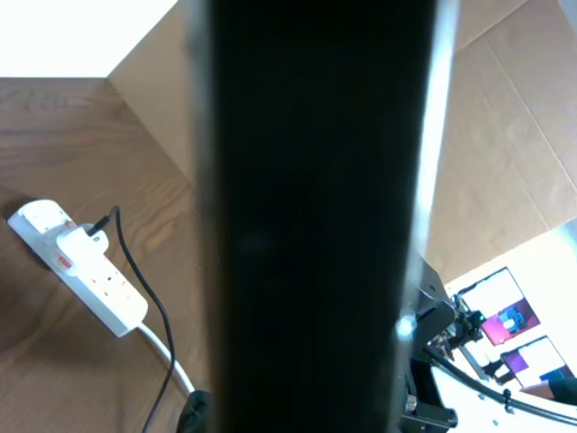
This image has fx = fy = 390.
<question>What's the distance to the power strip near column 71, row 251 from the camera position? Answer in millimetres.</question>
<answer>464 mm</answer>
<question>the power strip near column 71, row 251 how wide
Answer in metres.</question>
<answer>0.073 m</answer>
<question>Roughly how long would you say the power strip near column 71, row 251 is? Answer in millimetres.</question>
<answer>206 mm</answer>
